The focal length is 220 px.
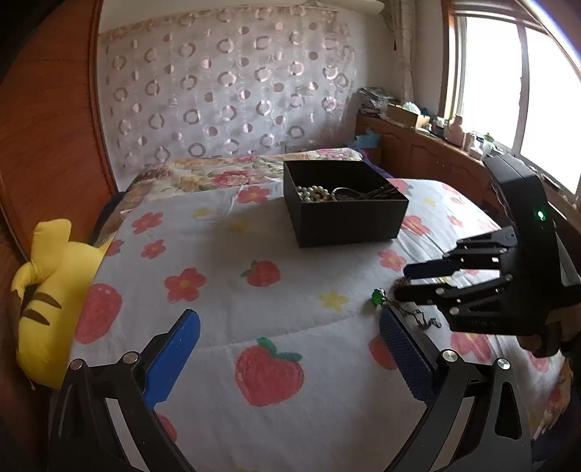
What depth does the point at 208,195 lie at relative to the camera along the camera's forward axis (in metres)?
0.334

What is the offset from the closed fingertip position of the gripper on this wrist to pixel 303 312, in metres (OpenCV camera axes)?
(0.012, 0.020, 0.050)

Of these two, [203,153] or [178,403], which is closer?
[178,403]

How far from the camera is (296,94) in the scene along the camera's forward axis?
165.7 cm

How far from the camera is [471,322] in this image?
0.104 m

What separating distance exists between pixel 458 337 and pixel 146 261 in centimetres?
33.7

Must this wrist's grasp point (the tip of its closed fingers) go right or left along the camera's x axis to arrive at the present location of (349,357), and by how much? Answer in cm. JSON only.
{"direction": "right", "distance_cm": 4.5}

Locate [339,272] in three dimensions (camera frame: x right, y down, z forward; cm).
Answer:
(4.9, 2.5, 21.7)

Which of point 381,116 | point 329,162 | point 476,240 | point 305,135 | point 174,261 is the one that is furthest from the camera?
point 305,135

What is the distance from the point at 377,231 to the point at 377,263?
0.039m

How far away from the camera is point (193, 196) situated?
13.11 inches

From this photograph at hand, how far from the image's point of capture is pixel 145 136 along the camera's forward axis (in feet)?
4.832

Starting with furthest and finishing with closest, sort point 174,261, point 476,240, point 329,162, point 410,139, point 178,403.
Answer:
point 410,139 → point 329,162 → point 174,261 → point 476,240 → point 178,403

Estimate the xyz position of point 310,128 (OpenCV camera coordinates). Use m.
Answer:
(0.193, -1.119, 1.894)

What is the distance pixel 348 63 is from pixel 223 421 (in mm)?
2398

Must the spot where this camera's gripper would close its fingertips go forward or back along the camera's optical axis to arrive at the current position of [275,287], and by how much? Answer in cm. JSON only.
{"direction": "forward", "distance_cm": 7.1}

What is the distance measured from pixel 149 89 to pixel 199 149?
771mm

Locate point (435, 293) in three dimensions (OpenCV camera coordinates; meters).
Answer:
(0.118, 0.038, 0.151)

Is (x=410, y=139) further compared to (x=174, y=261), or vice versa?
(x=410, y=139)

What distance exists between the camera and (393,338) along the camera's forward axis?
0.090 m

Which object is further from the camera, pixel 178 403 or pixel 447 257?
pixel 447 257

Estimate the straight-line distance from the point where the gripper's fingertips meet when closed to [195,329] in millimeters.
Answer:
57

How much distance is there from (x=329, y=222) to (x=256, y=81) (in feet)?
6.264

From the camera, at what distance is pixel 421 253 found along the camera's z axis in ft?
0.790

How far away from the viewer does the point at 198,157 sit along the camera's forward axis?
1786 mm

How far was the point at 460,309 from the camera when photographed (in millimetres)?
119

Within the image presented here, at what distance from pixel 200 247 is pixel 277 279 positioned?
100 mm
